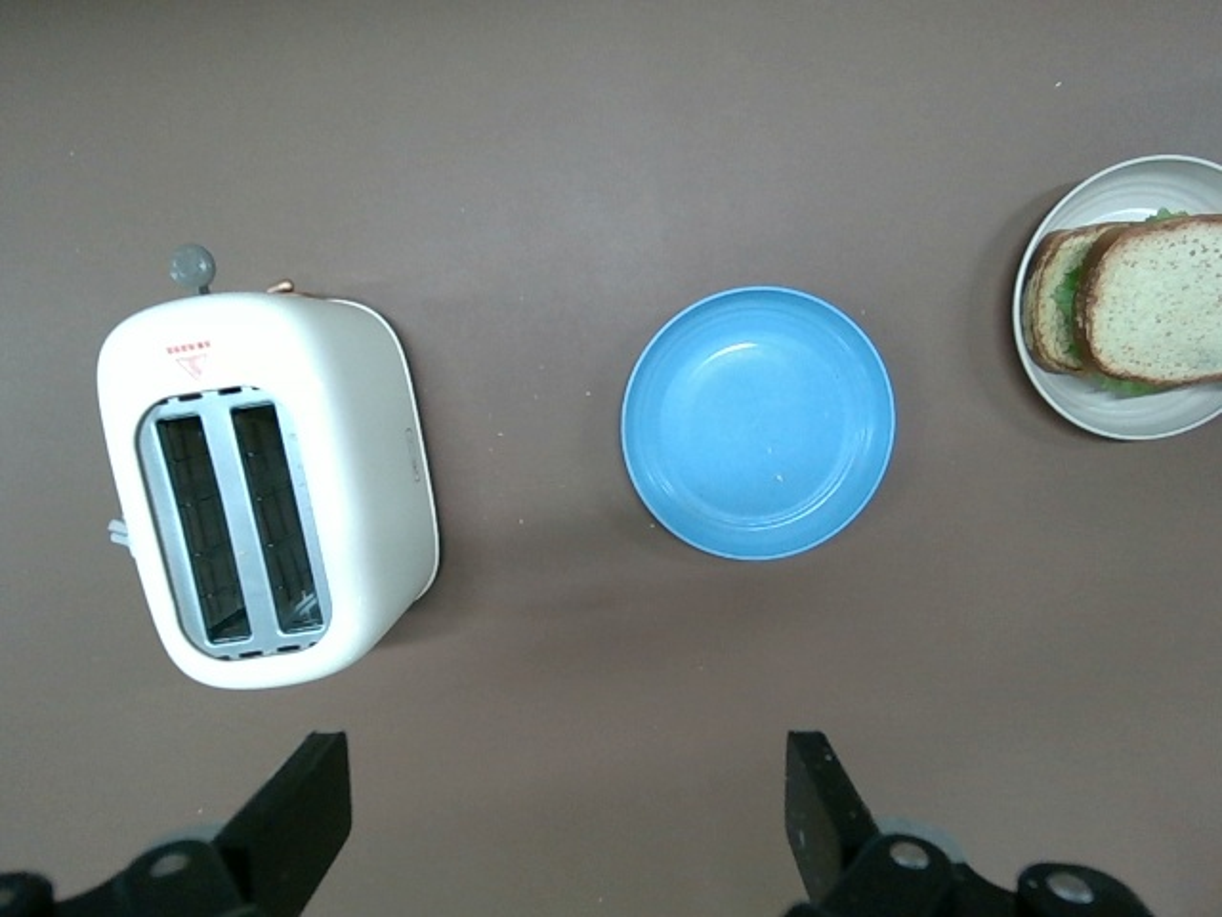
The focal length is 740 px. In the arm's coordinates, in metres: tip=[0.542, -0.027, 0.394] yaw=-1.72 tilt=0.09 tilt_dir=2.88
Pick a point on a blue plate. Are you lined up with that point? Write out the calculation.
Blue plate: pixel (757, 430)
Going straight down, the gripper lands at: (609, 453)
Error right in the image ≈ 0.111 m
Error up in the image ≈ 0.017 m
Image right, in the arm's axes = (cos(yaw), sin(yaw)) = (cos(-1.72), sin(-1.72)) = (-0.149, -0.989)
Image up, in the arm's axes = (-sin(yaw), cos(yaw)) = (0.989, -0.149)
Move = error right * image right + error up * image up = 0.111 * (-0.149, -0.989) + 0.017 * (0.989, -0.149) = (0.000, -0.112) m
New position = tip + move = (0.542, -0.027) + (0.000, -0.112) = (0.542, -0.139) m
Distance to move = sqrt(0.000^2 + (-0.112)^2) = 0.112 m
Lined up (within 0.02 m)? 0.112 >= 0.02, so no
